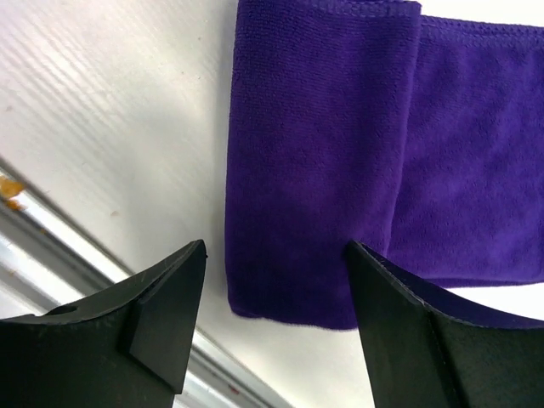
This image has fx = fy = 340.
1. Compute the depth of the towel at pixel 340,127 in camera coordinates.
~0.14 m
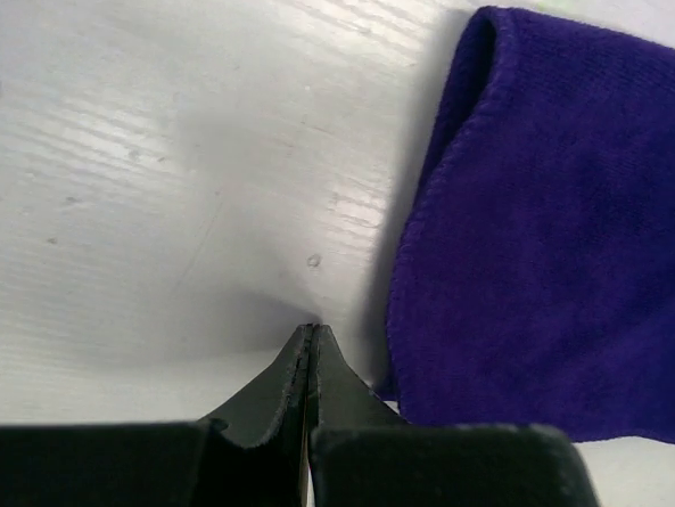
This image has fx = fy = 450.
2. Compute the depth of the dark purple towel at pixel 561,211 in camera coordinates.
~0.14 m
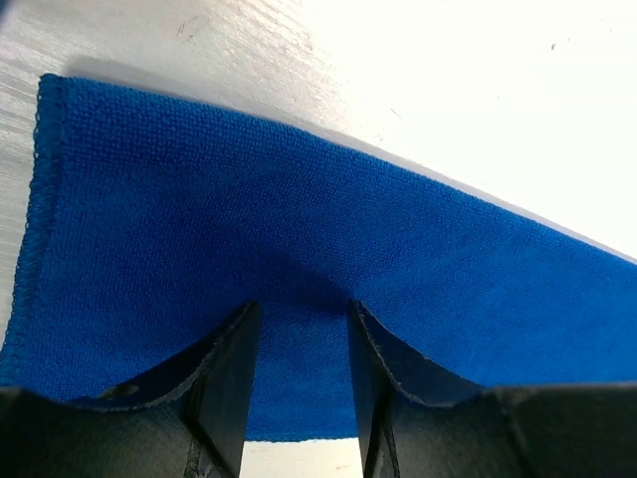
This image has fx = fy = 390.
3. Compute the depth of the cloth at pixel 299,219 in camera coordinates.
~0.14 m
